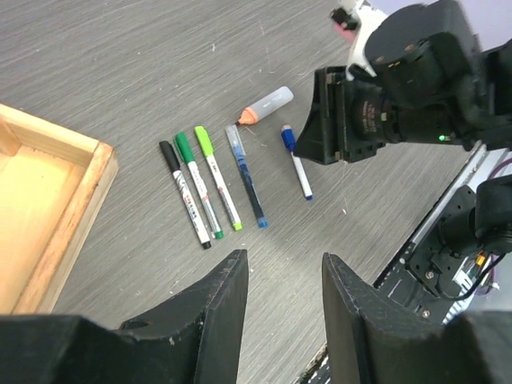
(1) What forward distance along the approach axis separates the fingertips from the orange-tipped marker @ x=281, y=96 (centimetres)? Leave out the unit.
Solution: 36.9
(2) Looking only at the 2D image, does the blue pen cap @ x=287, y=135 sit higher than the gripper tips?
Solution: yes
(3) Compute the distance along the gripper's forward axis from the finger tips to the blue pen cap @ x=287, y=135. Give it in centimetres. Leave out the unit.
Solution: 31.8
